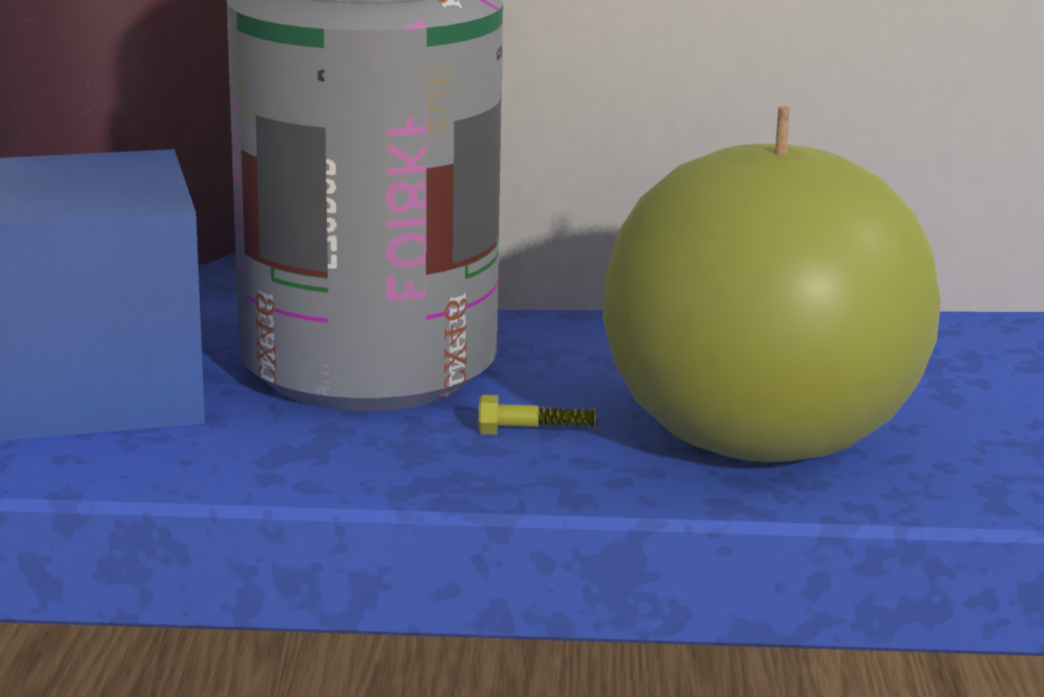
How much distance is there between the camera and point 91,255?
42.5 centimetres

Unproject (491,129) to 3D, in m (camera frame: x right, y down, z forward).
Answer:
(-0.007, -0.050, 0.444)

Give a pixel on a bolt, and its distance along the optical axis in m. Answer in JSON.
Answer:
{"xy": [528, 415], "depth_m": 0.442}

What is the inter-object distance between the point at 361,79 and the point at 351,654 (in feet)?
5.216

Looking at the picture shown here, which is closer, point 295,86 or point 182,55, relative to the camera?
point 295,86

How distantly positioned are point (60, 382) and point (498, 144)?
0.373 feet

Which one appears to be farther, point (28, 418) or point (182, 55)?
point (182, 55)

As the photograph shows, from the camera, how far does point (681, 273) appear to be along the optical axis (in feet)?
1.318

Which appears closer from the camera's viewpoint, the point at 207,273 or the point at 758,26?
the point at 758,26

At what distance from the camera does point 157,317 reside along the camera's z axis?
1.424 ft

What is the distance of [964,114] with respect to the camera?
0.505 m

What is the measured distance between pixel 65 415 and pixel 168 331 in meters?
0.030

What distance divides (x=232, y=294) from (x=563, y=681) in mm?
1443

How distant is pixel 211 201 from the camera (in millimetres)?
545

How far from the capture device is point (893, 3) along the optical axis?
49.4cm

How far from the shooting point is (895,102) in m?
0.503

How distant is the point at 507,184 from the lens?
50.7cm

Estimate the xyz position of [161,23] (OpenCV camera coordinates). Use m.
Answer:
(-0.096, -0.087, 0.517)
